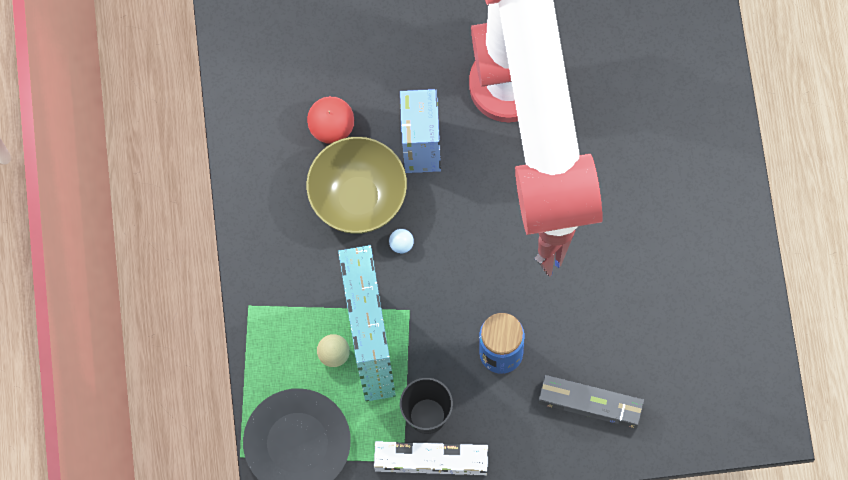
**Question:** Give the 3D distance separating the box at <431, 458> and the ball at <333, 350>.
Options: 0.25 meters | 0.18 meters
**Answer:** 0.25 meters

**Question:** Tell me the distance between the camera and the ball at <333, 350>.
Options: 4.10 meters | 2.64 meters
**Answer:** 4.10 meters

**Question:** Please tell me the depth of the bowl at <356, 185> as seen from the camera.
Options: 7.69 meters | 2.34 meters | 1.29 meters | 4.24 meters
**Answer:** 4.24 meters

